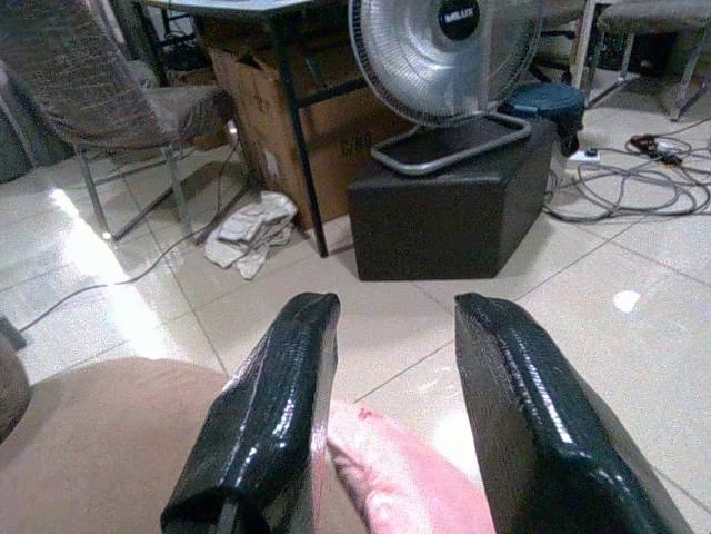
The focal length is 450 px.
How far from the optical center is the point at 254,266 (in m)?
1.298

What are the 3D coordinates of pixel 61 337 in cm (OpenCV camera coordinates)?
(-77.4, 18.0, 116.6)

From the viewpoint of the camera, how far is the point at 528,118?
1.249 meters

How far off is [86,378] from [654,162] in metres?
1.671

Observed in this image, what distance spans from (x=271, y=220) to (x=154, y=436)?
0.893 metres

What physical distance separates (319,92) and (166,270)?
0.690 metres

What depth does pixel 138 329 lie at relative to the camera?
1158mm

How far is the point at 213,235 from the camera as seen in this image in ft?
4.626

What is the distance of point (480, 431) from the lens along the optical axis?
0.269 feet

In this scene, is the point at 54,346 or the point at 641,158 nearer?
the point at 54,346

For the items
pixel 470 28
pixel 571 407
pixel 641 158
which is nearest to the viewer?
pixel 571 407

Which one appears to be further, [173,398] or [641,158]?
[641,158]

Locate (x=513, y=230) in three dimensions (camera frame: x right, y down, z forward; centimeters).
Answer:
(38.9, -9.4, 114.6)

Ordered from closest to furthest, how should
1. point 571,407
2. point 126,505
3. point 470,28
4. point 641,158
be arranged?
point 571,407
point 126,505
point 470,28
point 641,158

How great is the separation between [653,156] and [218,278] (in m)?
1.459

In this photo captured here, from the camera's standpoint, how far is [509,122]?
1144mm

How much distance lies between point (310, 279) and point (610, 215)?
87.8 cm

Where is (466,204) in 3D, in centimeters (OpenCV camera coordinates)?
(23.7, -14.3, 101.5)

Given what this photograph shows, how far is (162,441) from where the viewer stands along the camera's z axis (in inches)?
19.18

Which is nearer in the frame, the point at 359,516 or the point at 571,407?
the point at 571,407

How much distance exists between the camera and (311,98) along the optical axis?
1073 mm

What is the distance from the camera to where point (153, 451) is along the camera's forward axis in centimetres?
47.7

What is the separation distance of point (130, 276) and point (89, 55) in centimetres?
59.6
